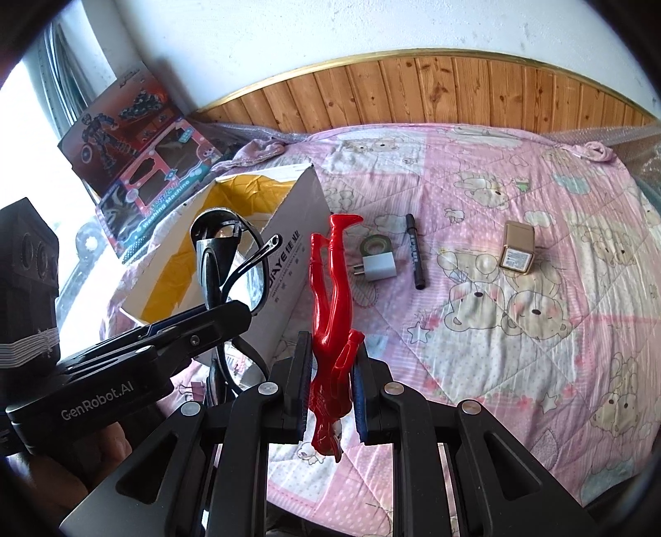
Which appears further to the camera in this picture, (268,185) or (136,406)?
(268,185)

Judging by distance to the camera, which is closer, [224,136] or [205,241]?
[205,241]

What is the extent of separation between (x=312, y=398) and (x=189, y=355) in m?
0.061

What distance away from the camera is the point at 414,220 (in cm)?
38.8

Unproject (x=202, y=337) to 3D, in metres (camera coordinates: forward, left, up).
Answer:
(0.110, 0.060, -0.031)

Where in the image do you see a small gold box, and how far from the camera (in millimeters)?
(517, 252), 255 millimeters

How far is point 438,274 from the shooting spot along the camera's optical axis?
0.318 meters

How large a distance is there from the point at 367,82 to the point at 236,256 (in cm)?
64.0

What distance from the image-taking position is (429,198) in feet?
1.350

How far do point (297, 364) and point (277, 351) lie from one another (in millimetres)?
245

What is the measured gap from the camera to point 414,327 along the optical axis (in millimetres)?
283

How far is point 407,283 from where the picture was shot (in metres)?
0.325

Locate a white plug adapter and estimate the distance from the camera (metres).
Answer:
(378, 266), 0.333 metres

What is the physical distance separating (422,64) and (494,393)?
67.4 cm

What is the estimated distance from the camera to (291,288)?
1.119ft

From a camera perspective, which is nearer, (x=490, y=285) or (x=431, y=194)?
(x=490, y=285)

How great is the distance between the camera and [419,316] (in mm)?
289

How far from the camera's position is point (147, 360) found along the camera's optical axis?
6.8 cm

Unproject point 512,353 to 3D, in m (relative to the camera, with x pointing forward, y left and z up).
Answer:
(0.223, -0.210, -0.091)

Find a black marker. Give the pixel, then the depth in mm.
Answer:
(414, 256), 333 mm
